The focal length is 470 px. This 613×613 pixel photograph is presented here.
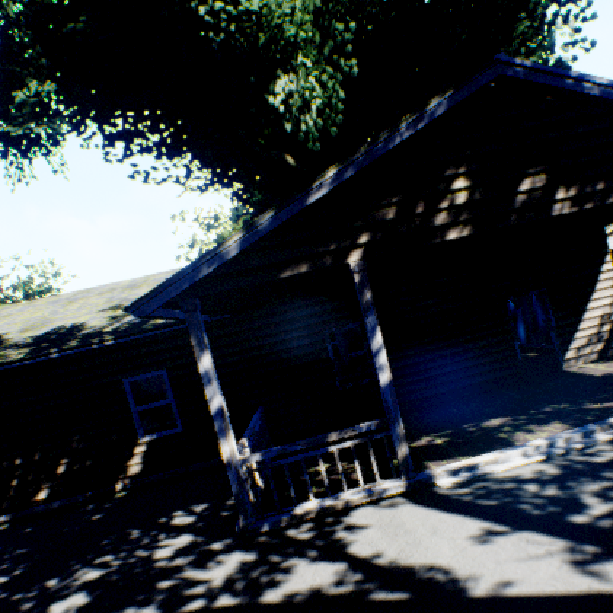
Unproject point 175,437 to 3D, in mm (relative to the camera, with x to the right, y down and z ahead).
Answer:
(-3167, 3300, 11752)

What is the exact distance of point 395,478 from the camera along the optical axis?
22.5 ft

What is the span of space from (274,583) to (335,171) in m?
5.23

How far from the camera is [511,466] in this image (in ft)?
21.2

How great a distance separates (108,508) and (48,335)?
4378 mm

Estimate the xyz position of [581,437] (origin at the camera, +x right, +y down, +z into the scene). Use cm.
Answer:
(437, 208, 673)

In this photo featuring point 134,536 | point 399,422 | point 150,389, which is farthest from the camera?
point 150,389

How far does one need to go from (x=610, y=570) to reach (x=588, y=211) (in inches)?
229

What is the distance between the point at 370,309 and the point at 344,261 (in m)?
0.81

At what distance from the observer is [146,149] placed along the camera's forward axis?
907 inches

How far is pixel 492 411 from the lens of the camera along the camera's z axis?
377 inches

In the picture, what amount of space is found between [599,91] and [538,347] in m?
11.8

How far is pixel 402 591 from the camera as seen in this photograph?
14.3 ft

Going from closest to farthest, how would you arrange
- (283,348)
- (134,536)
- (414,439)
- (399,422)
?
(399,422) → (134,536) → (414,439) → (283,348)

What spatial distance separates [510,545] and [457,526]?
0.81 meters

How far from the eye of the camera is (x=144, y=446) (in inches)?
462

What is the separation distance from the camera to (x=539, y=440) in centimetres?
690

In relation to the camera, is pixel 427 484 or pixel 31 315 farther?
pixel 31 315

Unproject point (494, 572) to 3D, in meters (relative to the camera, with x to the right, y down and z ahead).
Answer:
(1.88, 2.67, 4.21)

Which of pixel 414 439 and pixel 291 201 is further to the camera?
pixel 414 439

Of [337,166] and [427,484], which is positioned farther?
[427,484]

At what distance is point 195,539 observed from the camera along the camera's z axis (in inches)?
287

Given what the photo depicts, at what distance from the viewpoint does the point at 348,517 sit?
6485 mm
